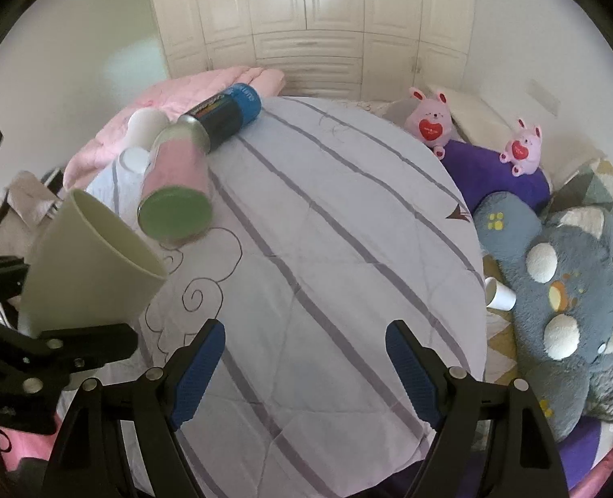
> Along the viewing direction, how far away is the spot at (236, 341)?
The depth is 152 mm.
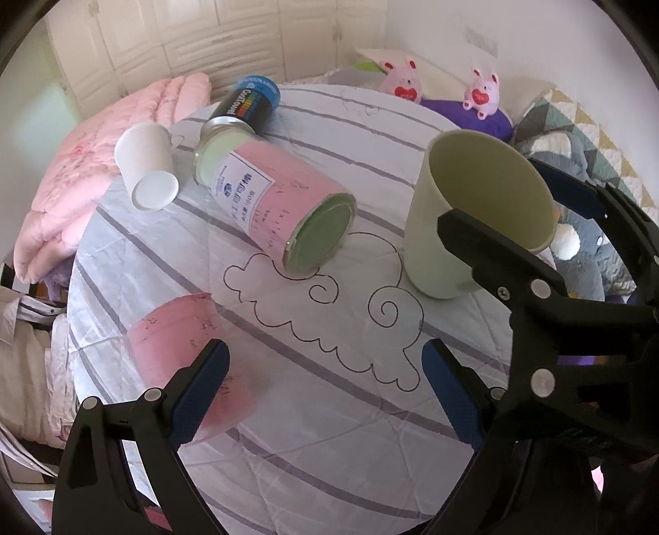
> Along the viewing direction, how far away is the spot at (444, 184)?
The depth is 142 mm.
